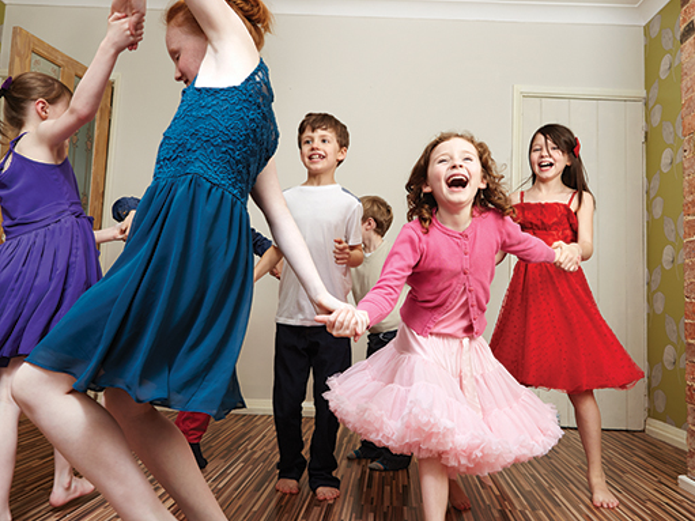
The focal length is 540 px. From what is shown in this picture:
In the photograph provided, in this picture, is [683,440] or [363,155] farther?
[363,155]

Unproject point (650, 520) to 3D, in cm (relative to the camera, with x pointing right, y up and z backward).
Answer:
(96, -82, -168)

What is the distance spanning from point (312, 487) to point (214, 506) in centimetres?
90

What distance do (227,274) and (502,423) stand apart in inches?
32.0

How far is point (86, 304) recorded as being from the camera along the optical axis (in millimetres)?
908

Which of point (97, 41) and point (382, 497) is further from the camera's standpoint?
point (97, 41)

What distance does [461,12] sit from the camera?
3.61 meters

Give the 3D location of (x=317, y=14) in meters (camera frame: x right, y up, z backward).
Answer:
(-0.20, 1.67, -3.63)

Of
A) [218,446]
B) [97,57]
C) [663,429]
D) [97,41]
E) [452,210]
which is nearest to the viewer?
[97,57]

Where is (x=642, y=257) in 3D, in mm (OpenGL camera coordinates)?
(1889, 17, -3383)

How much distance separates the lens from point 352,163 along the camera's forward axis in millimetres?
3544

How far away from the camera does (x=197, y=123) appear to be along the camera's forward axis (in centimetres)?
100

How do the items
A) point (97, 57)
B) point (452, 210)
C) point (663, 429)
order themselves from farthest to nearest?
point (663, 429) → point (452, 210) → point (97, 57)

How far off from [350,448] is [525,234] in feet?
4.68

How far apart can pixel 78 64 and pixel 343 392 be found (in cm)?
303

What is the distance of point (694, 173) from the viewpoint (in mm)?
2061

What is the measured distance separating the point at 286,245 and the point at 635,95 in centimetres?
325

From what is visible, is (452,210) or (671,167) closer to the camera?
(452,210)

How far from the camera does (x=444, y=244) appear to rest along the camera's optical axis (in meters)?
1.53

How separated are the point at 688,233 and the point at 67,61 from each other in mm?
3465

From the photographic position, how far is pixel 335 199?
2.11m

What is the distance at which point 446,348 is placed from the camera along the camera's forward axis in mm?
1478

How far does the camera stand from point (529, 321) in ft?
6.44
